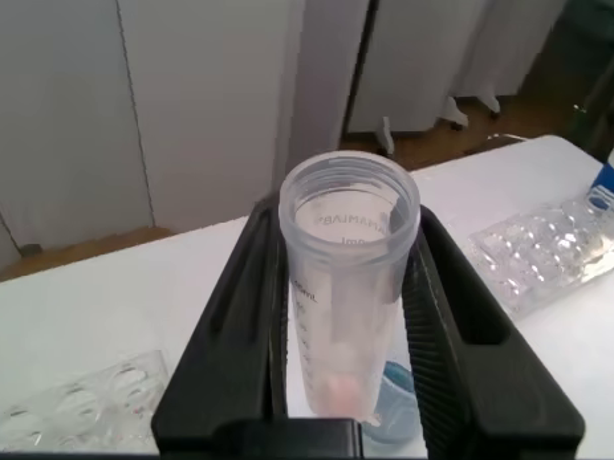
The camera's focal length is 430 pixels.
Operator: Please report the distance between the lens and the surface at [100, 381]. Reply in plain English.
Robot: Somewhere near 30.2 centimetres.
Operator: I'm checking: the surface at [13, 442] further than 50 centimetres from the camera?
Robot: nope
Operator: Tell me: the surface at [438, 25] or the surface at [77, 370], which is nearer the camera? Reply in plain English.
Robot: The surface at [77, 370] is nearer.
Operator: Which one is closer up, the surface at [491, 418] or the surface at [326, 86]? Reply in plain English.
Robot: The surface at [491, 418], by the look of it.
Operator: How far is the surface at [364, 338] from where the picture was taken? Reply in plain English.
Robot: I'd say 12.1 centimetres.
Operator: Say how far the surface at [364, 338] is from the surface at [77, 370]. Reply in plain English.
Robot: About 33.9 centimetres apart.
